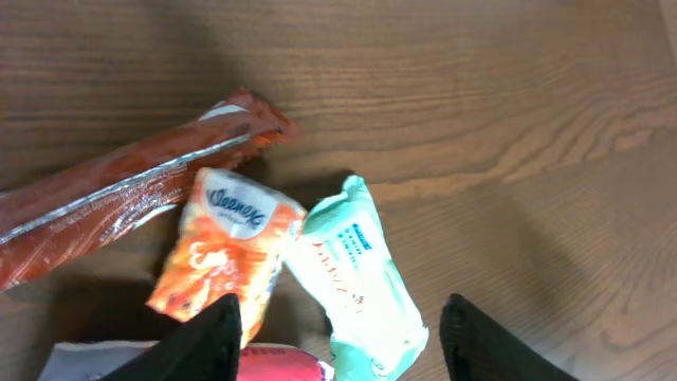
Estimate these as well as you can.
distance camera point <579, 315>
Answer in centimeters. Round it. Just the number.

35

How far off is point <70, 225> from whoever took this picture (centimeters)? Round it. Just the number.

14

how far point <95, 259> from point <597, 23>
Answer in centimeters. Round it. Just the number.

60

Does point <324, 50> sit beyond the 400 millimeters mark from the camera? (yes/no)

no

